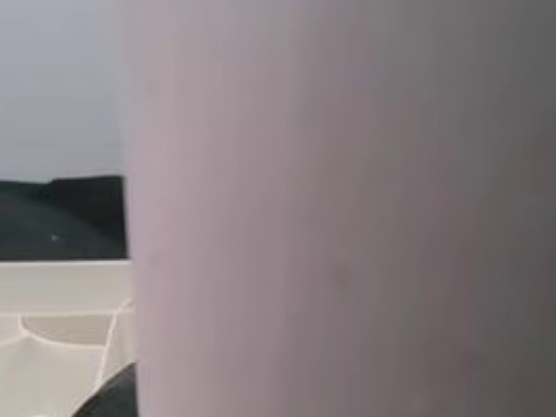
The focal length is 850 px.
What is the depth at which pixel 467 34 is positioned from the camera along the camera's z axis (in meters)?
0.043

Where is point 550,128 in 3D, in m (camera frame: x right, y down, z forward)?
(0.014, -0.004, 0.043)

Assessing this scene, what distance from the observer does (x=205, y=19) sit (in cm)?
4.8

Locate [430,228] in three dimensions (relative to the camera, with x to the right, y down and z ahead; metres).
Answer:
(0.008, 0.001, 0.046)

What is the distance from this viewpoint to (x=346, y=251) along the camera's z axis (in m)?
0.048

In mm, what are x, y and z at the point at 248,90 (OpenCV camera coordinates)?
(-2, -6, 48)

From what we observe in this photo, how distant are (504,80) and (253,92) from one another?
1.4 centimetres

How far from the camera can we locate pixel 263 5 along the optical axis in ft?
0.150

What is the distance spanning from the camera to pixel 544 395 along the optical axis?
48mm

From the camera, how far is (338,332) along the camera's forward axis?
4.9 centimetres

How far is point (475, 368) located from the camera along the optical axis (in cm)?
4.8

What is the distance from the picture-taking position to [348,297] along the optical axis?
4.8 centimetres

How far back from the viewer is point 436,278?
0.154 ft
